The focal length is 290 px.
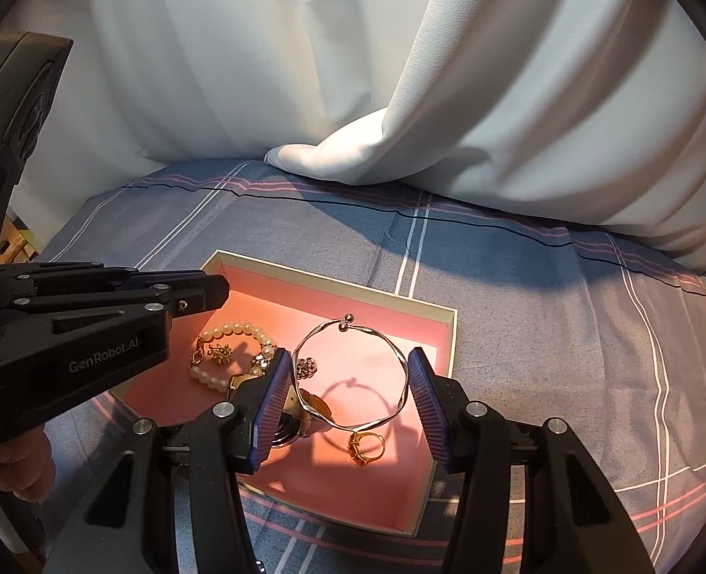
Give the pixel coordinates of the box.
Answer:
(435, 351)

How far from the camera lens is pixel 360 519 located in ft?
0.452

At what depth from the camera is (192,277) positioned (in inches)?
5.01

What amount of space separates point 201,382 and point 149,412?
54 mm

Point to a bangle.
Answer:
(351, 375)

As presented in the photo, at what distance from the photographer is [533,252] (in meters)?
0.286

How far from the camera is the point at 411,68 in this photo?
0.478ft

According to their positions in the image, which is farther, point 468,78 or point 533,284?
point 533,284

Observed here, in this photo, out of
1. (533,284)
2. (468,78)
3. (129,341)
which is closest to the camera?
(129,341)

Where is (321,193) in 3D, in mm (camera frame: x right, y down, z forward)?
(-42, -125, 370)

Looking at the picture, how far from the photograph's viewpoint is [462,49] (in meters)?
0.127

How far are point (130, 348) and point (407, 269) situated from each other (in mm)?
252

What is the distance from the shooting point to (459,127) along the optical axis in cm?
21.5

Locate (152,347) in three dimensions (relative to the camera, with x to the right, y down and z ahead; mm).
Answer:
(-62, 19, 72)

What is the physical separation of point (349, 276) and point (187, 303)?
177 millimetres

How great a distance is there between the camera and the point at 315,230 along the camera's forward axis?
32.1 cm

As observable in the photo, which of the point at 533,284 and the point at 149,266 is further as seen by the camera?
the point at 149,266

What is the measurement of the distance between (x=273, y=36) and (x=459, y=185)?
29.4cm

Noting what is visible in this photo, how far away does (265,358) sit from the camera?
0.662ft
